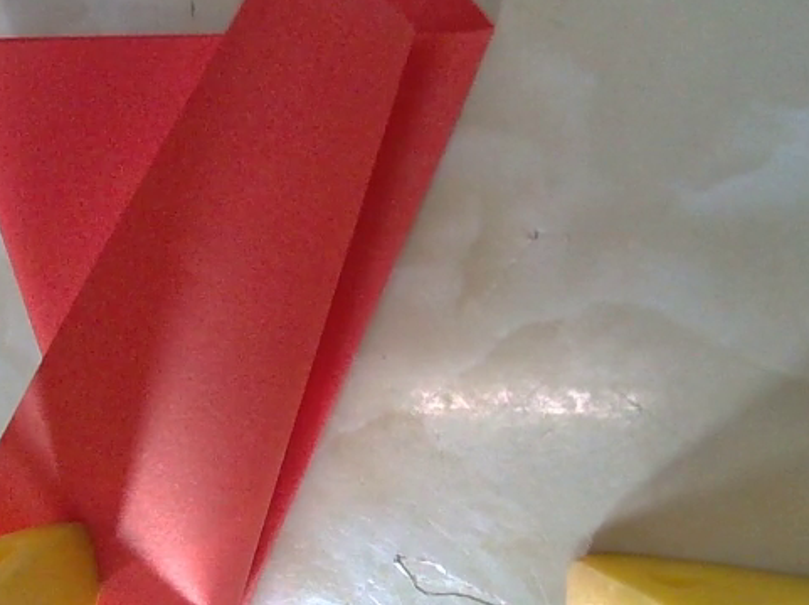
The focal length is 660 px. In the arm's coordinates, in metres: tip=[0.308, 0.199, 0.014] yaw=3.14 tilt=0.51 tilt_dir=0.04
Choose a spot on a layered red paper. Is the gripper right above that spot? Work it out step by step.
Layered red paper: pixel (206, 197)
Spot straight below the gripper: (397, 516)
Gap right in the picture ~ -0.018 m
Gap up in the picture ~ 0.051 m
Picture right, in the arm's axes = (cos(yaw), sin(yaw)) = (cos(3.14), sin(3.14)) = (-1.000, 0.002)
Picture up, in the arm's axes = (-sin(yaw), cos(yaw)) = (-0.002, -1.000)
Move = gap right * picture right + gap up * picture up = -0.018 * (-1.000, 0.002) + 0.051 * (-0.002, -1.000) = (0.018, -0.051) m
New position = tip + move = (0.308, 0.199) + (0.018, -0.051) = (0.326, 0.148) m
Distance to move = sqrt(0.018**2 + (-0.051)**2) = 0.054 m
Lined up (within 0.02 m)? 0.054 >= 0.02, so no
